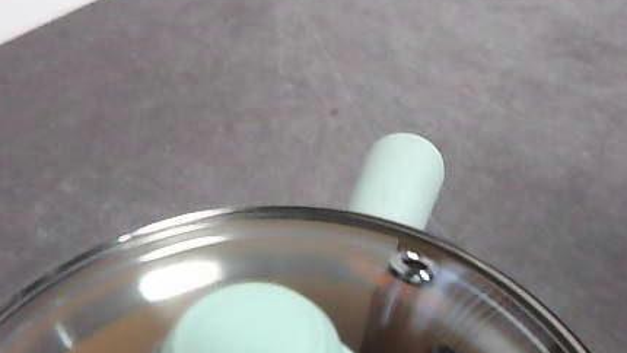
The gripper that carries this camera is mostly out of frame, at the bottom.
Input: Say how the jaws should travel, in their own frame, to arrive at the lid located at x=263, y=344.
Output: 0.2 inches left / 0.6 inches up / 0.9 inches back
